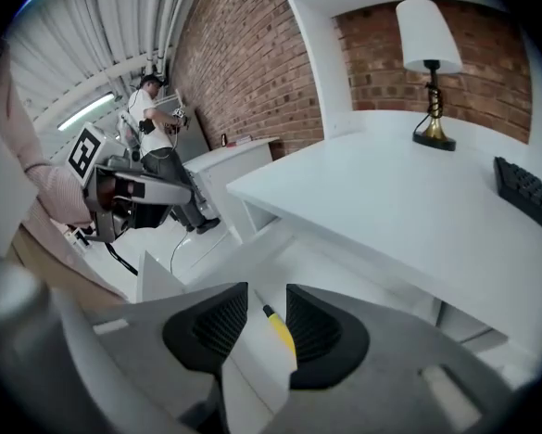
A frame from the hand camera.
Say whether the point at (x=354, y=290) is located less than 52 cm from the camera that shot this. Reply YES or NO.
YES.
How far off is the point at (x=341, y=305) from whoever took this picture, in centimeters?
6.7 cm.
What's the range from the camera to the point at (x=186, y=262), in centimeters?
124.5 cm.
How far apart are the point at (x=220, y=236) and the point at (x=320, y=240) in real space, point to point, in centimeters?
133.4 cm.
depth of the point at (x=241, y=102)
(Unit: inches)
38.8 in.
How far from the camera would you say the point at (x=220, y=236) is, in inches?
56.8 in.
